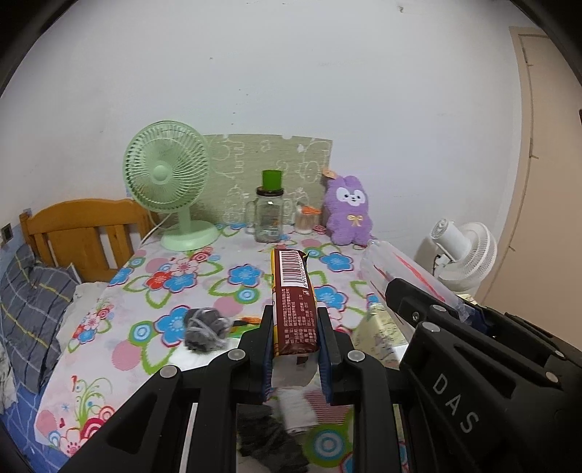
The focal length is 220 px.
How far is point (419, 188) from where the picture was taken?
718 millimetres

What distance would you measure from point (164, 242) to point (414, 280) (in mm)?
590

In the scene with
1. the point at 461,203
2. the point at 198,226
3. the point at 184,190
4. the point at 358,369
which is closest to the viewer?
the point at 358,369

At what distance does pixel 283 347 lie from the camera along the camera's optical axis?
90 mm

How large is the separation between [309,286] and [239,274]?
36.1cm

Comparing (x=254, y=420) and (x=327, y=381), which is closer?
(x=327, y=381)

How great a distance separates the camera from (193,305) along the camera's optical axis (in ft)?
1.195

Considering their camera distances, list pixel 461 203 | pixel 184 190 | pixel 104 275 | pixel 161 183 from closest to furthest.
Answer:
pixel 161 183 < pixel 184 190 < pixel 104 275 < pixel 461 203

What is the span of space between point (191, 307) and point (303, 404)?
253 millimetres

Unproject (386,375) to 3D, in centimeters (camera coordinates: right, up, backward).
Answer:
(3.2, -4.1, -6.4)

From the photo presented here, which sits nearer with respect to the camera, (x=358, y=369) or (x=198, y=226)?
(x=358, y=369)

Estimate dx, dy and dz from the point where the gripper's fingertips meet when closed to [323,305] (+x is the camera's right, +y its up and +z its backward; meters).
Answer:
(0.055, -0.056, -0.266)

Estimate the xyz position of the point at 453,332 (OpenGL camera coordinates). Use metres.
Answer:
(0.061, -0.030, -0.067)

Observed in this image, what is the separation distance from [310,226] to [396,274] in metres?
0.523

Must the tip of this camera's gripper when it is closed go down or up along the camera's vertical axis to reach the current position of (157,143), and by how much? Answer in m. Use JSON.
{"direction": "up", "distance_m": 0.265}

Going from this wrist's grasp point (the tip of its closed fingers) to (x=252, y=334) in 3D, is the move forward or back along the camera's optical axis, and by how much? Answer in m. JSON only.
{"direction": "back", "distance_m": 0.035}

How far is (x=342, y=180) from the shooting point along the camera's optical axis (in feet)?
2.132

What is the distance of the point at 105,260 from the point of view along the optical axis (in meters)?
0.673

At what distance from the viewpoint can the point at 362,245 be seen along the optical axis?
0.624 m

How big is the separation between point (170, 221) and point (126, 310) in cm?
41.4

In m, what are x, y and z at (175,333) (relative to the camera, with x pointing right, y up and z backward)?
(-0.186, -0.123, -0.303)

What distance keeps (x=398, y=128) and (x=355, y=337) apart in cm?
68.2

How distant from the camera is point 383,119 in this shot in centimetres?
59.0

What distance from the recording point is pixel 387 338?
8.05 inches

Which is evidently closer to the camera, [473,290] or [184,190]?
[184,190]

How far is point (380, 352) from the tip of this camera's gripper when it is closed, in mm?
134

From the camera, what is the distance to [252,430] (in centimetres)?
16.4
